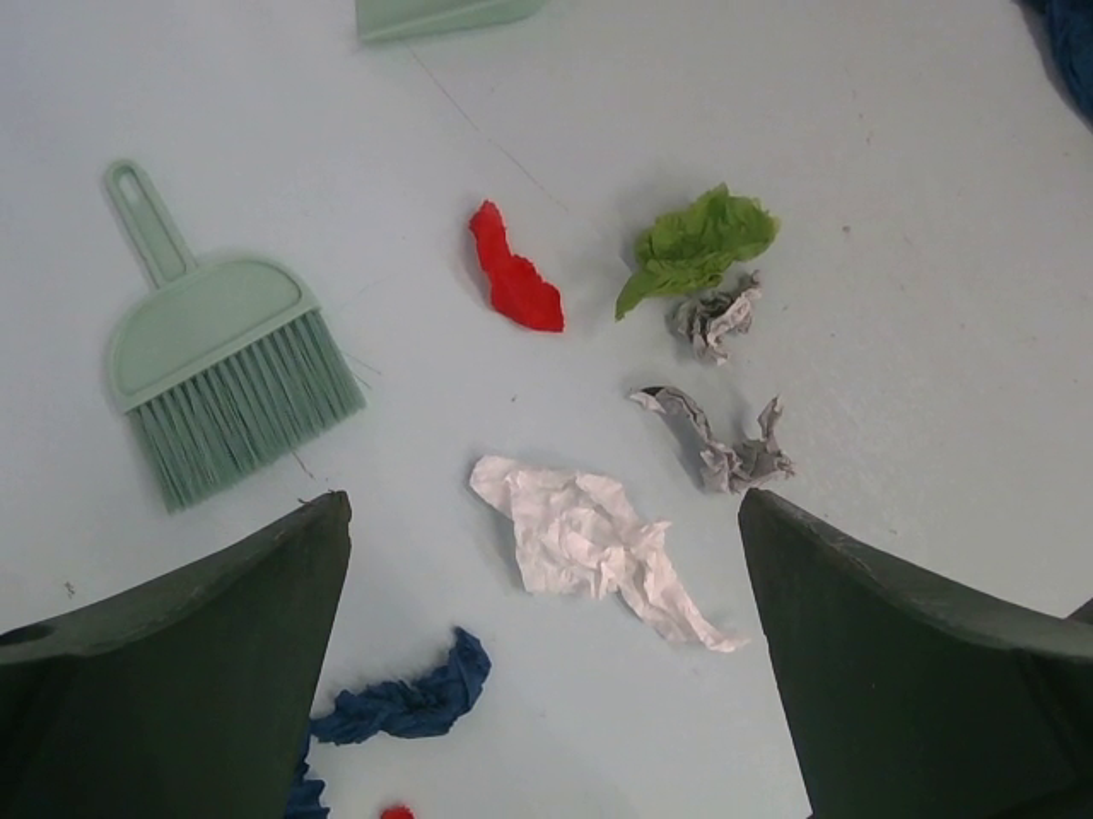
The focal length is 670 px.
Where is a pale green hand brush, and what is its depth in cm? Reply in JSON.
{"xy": [229, 374], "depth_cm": 36.8}
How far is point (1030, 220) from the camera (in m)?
0.392
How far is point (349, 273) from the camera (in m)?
0.378
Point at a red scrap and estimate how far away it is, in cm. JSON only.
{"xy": [521, 297], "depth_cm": 37.3}
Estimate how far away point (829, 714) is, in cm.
10.3
